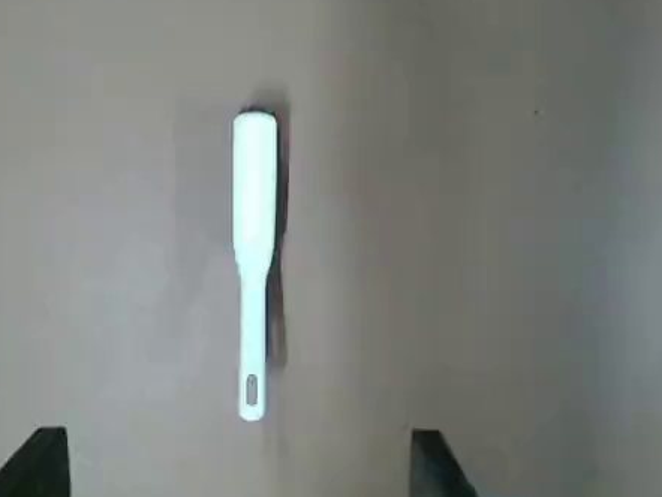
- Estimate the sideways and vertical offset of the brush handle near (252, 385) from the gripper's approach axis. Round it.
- Left 1 inch; down 5 inches.
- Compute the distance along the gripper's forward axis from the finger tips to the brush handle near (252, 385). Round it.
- 14 inches.
